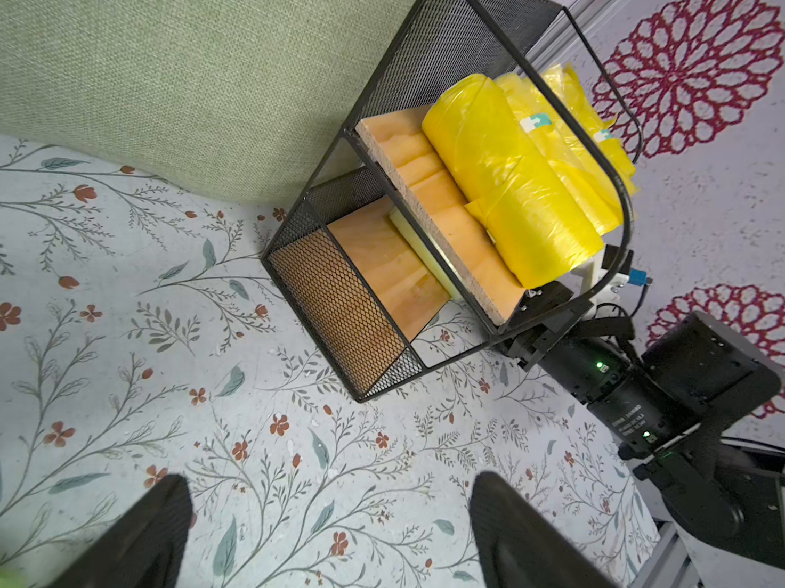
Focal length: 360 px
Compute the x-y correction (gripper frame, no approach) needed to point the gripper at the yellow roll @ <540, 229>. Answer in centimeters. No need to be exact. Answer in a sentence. The sideways and vertical offset from the gripper's axis to the yellow roll @ <540, 229> is 12 centimeters to the right and 2 centimeters up.
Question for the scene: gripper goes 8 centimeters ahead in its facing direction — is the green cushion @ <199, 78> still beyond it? Yes
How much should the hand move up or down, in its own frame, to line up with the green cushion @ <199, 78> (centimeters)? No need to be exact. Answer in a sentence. For the arm to point straight at the green cushion @ <199, 78>, its up/down shift in the gripper's own frame is 10 centimeters up.
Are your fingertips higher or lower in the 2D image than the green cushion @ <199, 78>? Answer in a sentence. The fingertips are lower in the 2D image.
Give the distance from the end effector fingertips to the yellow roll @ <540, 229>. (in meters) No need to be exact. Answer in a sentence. The distance separating the yellow roll @ <540, 229> from the fingertips is 0.19 meters.
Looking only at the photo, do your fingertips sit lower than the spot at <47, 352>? Yes.
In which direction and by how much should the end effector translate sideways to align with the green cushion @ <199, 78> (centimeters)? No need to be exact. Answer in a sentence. I need to move sideways to line up with the green cushion @ <199, 78>, and the move is 8 centimeters to the left.
